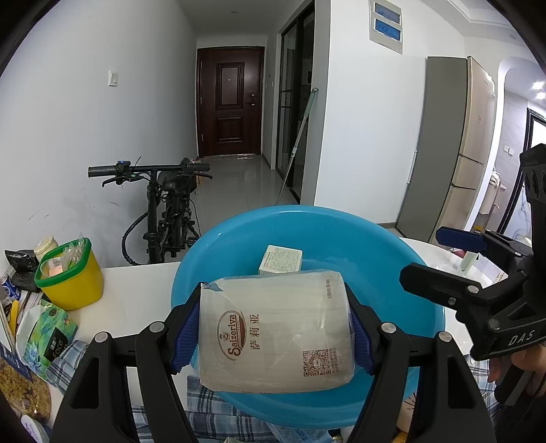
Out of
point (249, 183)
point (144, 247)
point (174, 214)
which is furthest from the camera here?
point (249, 183)

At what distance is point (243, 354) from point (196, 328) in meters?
0.025

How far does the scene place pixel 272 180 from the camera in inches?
113.24

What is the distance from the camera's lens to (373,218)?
5.867 feet

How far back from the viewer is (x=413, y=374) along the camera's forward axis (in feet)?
0.413

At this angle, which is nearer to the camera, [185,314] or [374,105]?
[185,314]

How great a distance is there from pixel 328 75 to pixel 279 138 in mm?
1889

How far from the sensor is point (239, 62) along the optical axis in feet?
9.338

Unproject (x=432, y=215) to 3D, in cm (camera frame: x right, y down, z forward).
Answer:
(132.9, -12.4, 136.7)

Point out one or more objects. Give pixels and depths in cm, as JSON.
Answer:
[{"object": "small box", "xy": [281, 259], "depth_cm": 31.6}, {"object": "white pack", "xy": [275, 329], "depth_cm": 8.5}, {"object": "blue basin", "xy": [358, 239], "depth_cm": 35.2}]

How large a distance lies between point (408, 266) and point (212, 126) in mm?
4073

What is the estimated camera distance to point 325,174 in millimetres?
1471

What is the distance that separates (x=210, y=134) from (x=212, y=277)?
12.869 ft

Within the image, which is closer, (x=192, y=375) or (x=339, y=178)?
(x=192, y=375)

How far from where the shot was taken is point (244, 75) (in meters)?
3.015

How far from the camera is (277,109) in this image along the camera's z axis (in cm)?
271.4

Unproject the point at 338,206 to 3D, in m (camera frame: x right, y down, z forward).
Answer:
(0.541, -0.192, 1.652)

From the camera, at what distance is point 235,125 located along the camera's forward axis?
3539 mm
